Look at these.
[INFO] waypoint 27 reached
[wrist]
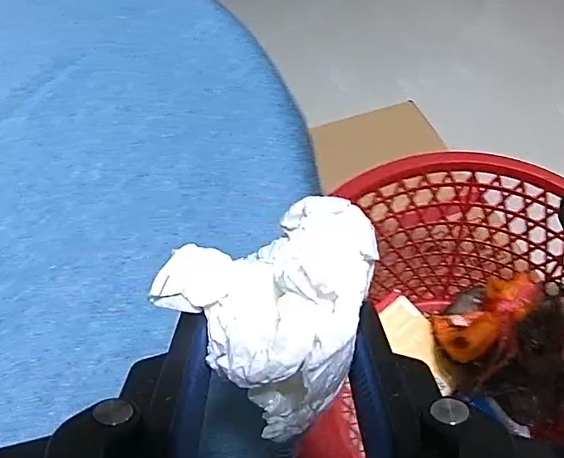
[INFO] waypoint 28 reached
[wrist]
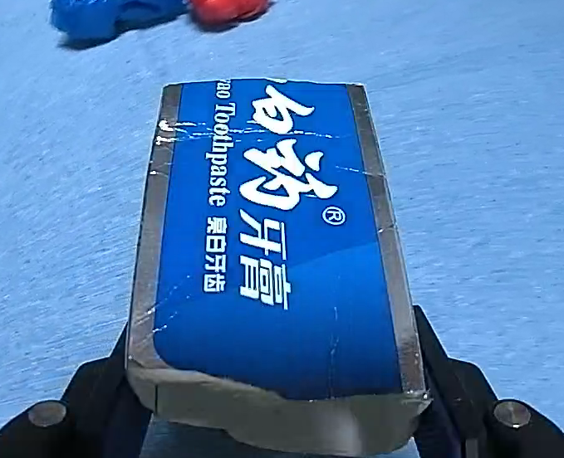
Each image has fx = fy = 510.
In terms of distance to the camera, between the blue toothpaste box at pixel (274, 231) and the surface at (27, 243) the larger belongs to the surface at (27, 243).
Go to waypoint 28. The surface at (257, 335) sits 0.091 m from the camera.
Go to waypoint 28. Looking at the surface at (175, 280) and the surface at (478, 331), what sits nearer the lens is the surface at (175, 280).
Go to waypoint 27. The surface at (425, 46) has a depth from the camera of 1.379 m.
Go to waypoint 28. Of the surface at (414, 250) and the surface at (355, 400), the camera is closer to the surface at (355, 400).
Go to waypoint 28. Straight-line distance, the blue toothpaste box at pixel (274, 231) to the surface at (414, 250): 0.147 m.
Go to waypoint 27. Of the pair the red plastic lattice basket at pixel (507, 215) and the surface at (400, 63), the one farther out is the surface at (400, 63).
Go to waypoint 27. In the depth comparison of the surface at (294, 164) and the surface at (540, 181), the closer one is the surface at (294, 164).
